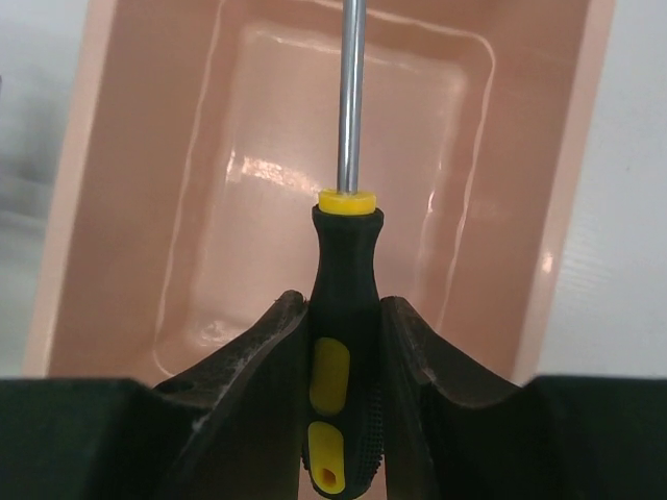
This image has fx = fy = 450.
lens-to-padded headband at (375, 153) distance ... not in the image
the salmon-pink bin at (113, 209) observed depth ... 0.21m
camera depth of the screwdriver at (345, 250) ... 0.12m
